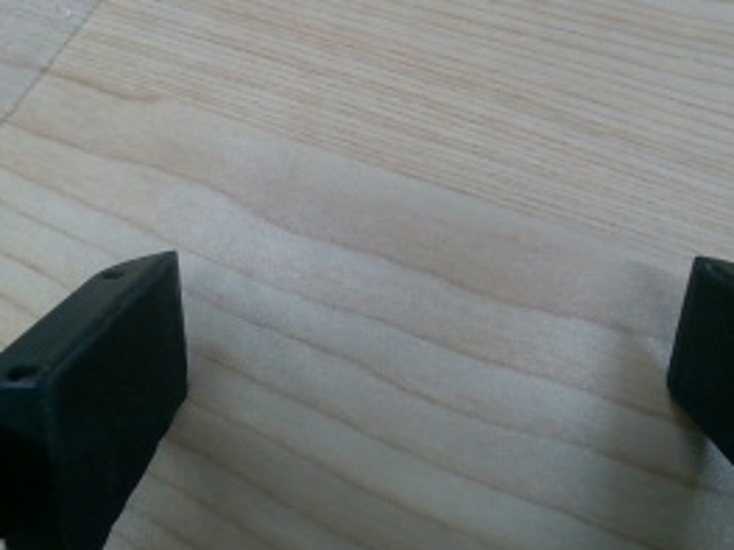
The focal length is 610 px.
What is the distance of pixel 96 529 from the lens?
6.7cm

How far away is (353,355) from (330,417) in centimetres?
1.1

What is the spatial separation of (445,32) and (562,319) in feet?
0.238

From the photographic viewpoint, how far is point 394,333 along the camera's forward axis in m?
0.105

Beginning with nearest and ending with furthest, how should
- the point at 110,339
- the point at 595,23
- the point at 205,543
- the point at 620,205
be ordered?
the point at 110,339 < the point at 205,543 < the point at 620,205 < the point at 595,23

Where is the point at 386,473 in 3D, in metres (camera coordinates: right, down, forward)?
(0.003, 0.031, 0.094)

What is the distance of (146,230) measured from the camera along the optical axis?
115 millimetres

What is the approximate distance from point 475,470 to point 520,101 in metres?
0.076

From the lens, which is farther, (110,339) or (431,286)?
(431,286)

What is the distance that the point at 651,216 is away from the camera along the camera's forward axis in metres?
0.115

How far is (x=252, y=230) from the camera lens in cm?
11.4

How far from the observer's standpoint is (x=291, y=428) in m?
0.098

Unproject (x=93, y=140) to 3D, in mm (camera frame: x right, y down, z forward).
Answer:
(-56, -28, 124)

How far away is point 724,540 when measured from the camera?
0.090 meters

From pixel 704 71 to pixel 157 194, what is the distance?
119mm

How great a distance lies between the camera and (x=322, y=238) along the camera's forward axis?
0.113 metres

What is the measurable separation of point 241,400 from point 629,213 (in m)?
0.079

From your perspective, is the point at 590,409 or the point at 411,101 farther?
the point at 411,101

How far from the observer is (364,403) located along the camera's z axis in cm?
9.9

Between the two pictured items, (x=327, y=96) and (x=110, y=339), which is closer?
(x=110, y=339)

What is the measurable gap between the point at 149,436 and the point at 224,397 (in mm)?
22

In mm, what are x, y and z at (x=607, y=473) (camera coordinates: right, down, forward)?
(37, 31, 94)

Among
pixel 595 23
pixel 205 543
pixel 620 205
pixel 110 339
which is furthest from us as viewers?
pixel 595 23
